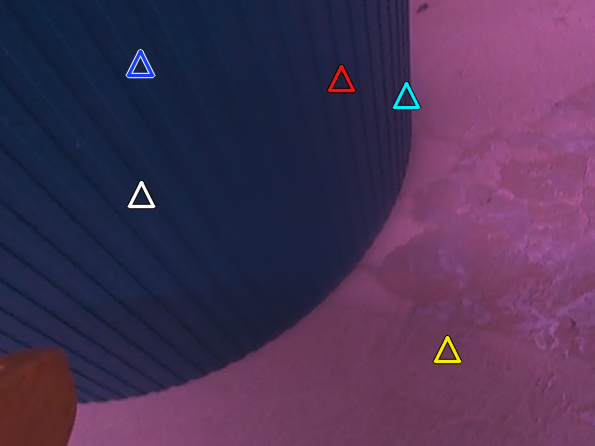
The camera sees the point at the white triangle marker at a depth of 11.3 cm.
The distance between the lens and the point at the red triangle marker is 12.9 cm.
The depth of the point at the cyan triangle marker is 18.0 cm.
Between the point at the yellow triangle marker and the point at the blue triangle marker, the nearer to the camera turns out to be the point at the blue triangle marker.
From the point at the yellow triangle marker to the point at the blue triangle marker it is 11.6 cm.
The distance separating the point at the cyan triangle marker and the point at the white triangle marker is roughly 9.8 cm.
